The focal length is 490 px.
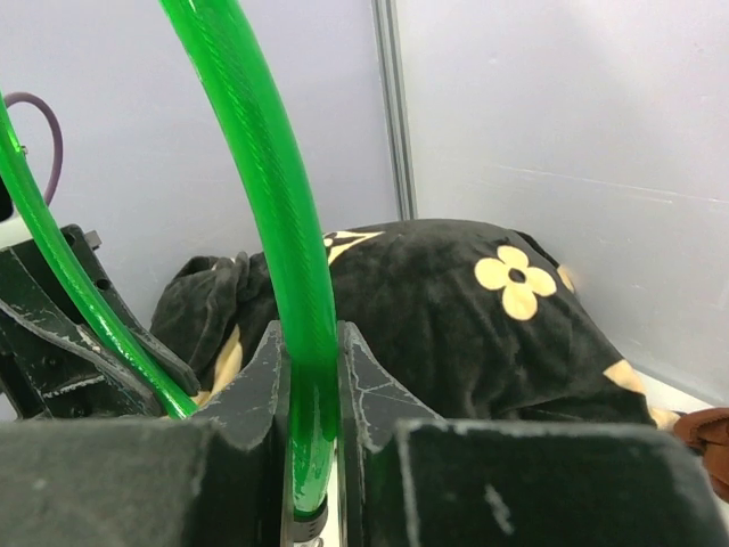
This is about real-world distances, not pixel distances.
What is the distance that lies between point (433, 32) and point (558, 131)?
27.7 centimetres

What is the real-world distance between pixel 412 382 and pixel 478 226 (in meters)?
0.248

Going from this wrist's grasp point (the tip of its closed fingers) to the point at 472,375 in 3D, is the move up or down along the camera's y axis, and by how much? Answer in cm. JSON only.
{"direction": "down", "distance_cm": 9.9}

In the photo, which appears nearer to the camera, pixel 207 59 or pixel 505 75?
pixel 207 59

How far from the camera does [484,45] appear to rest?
74.1 centimetres

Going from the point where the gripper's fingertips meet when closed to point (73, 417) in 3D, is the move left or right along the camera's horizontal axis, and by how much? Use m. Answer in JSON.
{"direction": "left", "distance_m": 0.132}

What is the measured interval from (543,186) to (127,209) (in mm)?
637

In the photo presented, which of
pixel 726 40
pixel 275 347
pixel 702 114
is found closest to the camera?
pixel 275 347

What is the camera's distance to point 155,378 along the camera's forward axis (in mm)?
214

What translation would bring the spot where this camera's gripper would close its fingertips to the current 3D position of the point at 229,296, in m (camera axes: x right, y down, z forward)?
(-0.148, 0.011, 0.429)

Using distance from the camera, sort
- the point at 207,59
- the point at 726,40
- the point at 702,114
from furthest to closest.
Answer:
1. the point at 702,114
2. the point at 726,40
3. the point at 207,59

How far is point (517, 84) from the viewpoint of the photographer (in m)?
0.721

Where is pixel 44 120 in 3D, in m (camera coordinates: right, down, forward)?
(-0.448, -0.215, 0.651)

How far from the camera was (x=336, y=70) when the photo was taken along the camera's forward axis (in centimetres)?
87.0

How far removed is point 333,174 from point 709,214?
579 millimetres

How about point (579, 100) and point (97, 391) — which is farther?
point (579, 100)

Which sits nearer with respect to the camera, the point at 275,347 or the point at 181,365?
the point at 275,347

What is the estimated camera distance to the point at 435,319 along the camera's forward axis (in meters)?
0.577

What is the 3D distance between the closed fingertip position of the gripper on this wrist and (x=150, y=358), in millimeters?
113

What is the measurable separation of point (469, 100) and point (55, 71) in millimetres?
615

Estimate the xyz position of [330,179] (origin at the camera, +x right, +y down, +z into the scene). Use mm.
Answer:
(-65, -178, 933)

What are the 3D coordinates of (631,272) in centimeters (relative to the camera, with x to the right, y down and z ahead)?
(35.4, -0.1, 68.4)

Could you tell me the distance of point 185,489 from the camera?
3.1cm

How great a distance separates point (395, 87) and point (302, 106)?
0.186m

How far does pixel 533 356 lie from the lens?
0.574 meters

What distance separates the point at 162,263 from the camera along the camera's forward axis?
31.49 inches

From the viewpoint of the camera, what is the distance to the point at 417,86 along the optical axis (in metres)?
0.889
